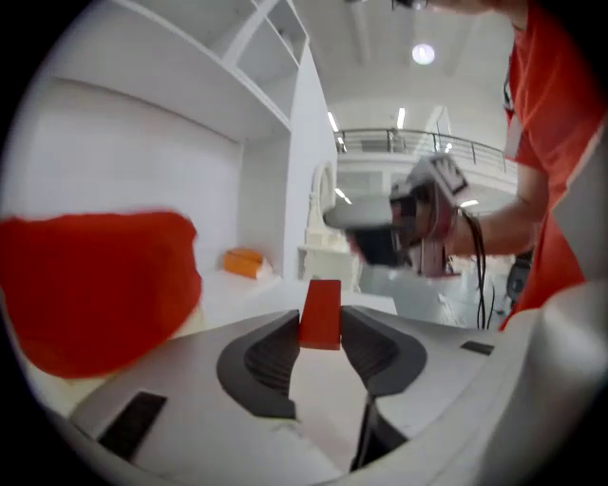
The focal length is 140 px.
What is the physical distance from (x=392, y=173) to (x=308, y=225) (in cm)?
271.3

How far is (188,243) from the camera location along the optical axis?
0.274ft

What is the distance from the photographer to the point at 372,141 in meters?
2.816

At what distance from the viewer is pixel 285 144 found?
1.346ft

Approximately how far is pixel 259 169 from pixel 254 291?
0.399 m

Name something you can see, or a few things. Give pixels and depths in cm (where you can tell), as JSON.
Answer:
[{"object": "container", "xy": [94, 284]}, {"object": "red block", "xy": [320, 311], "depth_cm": 10.8}]

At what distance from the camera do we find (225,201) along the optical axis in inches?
18.19

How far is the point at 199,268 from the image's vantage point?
393 mm

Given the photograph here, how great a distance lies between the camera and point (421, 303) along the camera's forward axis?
5.718ft

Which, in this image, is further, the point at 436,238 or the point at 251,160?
the point at 251,160

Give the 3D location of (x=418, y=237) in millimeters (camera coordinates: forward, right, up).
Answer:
(122, 108, 5)

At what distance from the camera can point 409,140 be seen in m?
2.472

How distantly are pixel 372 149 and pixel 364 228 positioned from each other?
12.379 ft

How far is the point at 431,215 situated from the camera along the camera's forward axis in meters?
0.108

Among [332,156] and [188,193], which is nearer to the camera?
[188,193]

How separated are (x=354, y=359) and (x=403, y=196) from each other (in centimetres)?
14.9

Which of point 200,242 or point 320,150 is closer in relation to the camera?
point 200,242

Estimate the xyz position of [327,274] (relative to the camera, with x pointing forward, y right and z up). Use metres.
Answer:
(1.062, 0.137, -0.244)
